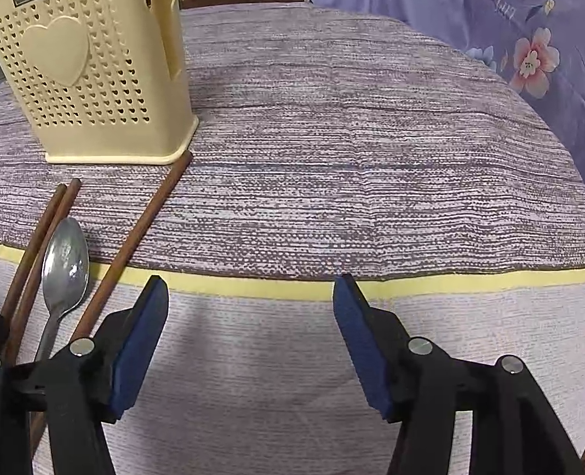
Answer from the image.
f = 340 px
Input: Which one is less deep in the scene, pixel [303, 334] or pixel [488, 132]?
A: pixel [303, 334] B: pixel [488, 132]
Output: A
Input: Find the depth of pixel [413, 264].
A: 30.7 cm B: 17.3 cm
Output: B
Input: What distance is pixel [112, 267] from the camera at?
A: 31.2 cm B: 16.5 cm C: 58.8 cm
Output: B
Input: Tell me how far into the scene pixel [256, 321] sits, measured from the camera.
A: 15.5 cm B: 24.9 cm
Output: A
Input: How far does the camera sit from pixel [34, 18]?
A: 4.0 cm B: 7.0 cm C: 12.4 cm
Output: C
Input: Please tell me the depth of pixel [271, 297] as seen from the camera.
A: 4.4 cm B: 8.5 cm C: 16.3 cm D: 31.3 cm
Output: C
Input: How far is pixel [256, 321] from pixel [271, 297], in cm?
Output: 1.5 cm
